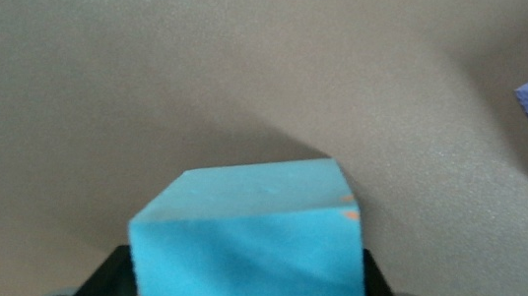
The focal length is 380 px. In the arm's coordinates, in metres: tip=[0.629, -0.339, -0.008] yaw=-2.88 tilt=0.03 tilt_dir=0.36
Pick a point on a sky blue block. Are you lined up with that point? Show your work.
Sky blue block: at (246, 251)
Spot straight below the gripper: (244, 269)
Error right in the image ~ 0.008 m
Error up in the image ~ 0.036 m
Image right, in the arm's axes = (cos(yaw), sin(yaw)) = (cos(-2.88), sin(-2.88)) = (-0.966, -0.259)
Image up, in the arm's axes = (-sin(yaw), cos(yaw)) = (0.259, -0.966)
Move = error right * image right + error up * image up = 0.008 * (-0.966, -0.259) + 0.036 * (0.259, -0.966) = (0.002, -0.037) m
Goal = tip + move = (0.629, -0.339) + (0.002, -0.037) = (0.631, -0.376) m
Length of the move = sqrt(0.002**2 + (-0.037)**2) = 0.037 m
Lined up (within 0.02 m)? 0.037 >= 0.02, so no
